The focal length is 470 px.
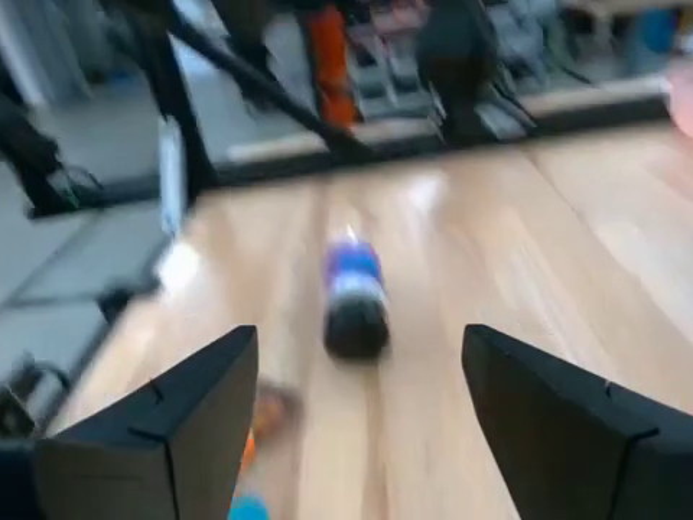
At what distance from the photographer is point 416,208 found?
1.657 feet

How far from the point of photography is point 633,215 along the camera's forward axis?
16.74 inches

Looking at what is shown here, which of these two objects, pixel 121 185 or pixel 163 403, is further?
pixel 121 185

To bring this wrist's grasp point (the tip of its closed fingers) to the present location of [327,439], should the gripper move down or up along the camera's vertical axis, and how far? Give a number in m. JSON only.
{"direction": "down", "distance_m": 0.087}

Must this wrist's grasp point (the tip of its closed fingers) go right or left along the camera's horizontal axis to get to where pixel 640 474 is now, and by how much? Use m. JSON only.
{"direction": "right", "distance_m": 0.033}

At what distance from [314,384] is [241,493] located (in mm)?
83

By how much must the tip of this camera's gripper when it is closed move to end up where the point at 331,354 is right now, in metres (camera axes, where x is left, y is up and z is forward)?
(0.014, -0.045, 0.205)

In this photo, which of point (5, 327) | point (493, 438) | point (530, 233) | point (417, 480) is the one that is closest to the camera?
point (493, 438)

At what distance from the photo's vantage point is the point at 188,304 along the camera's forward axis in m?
0.417

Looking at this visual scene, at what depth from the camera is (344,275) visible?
33.4 centimetres

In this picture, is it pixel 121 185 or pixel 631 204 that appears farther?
pixel 121 185

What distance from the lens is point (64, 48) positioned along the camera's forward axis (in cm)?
470.4

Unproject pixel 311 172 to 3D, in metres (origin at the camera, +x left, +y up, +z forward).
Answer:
(0.049, 0.118, 0.630)

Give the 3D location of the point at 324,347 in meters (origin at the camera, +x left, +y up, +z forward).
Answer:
(0.016, -0.059, 0.313)

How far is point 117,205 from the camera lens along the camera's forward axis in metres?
0.652

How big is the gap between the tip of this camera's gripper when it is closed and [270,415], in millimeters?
191

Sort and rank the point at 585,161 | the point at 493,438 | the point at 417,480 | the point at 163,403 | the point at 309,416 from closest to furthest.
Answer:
the point at 163,403
the point at 493,438
the point at 417,480
the point at 309,416
the point at 585,161

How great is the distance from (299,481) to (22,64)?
19.175 feet

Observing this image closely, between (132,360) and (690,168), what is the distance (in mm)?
550

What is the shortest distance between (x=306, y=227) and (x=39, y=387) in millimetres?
288

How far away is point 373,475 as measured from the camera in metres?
0.250

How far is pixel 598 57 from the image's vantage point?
3580 millimetres

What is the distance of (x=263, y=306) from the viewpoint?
39.7 cm

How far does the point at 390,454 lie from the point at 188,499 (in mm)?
215

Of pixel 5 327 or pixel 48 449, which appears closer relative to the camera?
pixel 48 449

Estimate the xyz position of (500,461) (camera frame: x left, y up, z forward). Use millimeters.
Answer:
(-30, -39, 92)

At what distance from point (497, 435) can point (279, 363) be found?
25.7 centimetres
